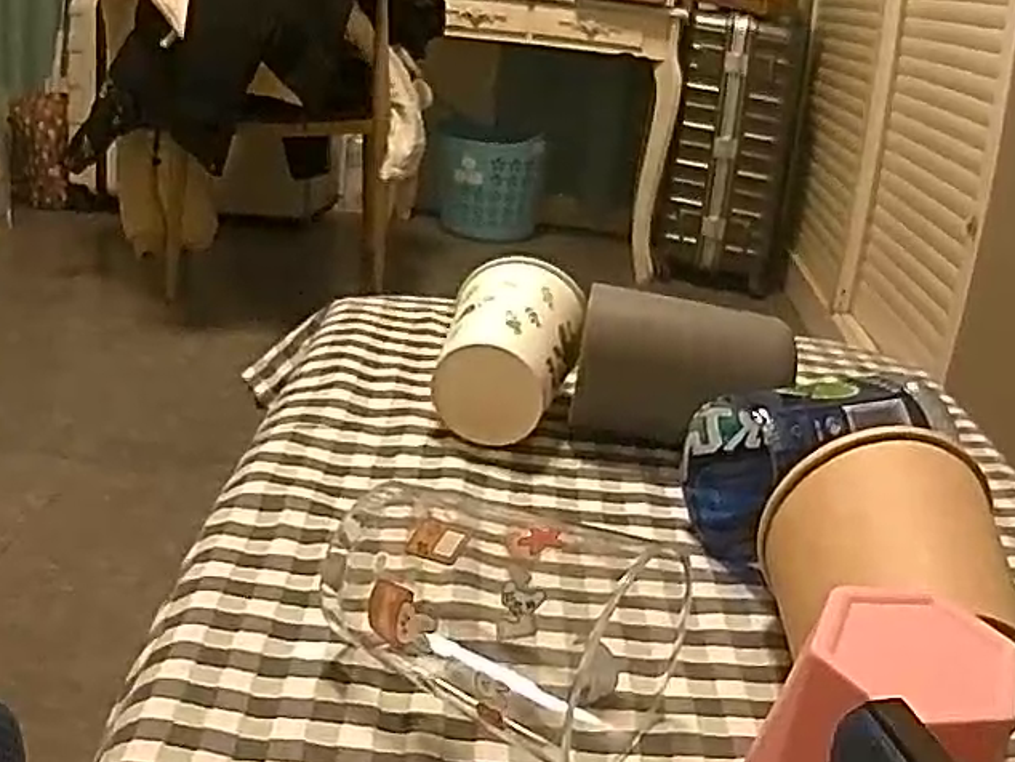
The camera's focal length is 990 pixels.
Q: If the white cup at [517, 320] got shoved away from the brown paper cup at [890, 509], would it move to the right from the camera's view?
A: no
Q: To guard the white cup at [517, 320] against a sideways collision with the brown paper cup at [890, 509], on which side of the white cup at [517, 320] should a bumper go, left or right?
A: right
Q: Does the brown paper cup at [890, 509] fall short of being as close to the camera as the white cup at [517, 320]?
A: no
